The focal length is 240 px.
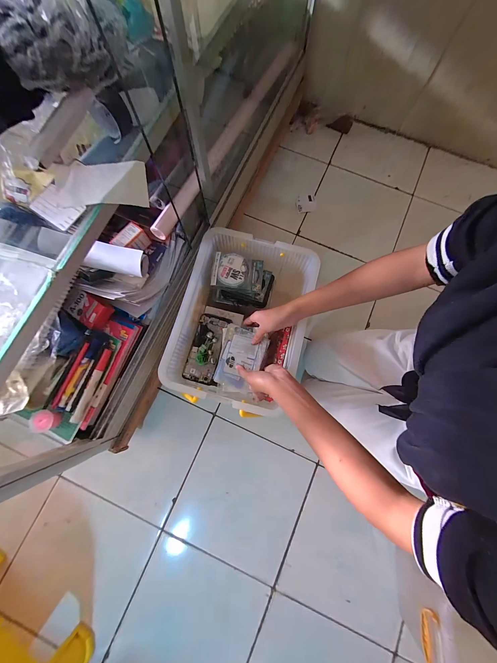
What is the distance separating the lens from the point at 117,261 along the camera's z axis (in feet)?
1.514

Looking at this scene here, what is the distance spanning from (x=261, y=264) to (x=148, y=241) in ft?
0.836

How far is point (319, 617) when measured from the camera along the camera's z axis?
535 millimetres

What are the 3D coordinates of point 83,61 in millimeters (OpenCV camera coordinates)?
(-191, -311, 272)

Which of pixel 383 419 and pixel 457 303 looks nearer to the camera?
pixel 457 303

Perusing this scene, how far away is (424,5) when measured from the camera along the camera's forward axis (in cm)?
60.5

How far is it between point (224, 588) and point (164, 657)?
16.7 centimetres

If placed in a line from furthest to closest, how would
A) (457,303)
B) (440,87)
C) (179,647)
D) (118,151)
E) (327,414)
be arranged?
(440,87) > (179,647) > (118,151) > (327,414) > (457,303)

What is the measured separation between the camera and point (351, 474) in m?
0.291

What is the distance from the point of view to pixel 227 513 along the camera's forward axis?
593mm

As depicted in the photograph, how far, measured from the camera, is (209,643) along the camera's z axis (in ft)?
1.780

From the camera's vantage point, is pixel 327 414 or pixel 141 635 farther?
pixel 141 635

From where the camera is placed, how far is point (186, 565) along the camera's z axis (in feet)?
2.022

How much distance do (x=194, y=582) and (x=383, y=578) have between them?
18.18 inches

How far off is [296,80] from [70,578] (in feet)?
4.838

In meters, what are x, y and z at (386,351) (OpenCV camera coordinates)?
(0.290, 0.042, 0.494)

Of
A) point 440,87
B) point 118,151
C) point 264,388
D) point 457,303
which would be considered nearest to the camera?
point 457,303

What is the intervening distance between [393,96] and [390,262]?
2.818 ft

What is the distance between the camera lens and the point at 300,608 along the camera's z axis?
1.765 ft

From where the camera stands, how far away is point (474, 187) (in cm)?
82.5

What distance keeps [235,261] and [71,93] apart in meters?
0.341

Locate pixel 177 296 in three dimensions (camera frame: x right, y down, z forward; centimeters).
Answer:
(-16.4, -8.0, 54.3)

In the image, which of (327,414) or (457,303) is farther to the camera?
(327,414)
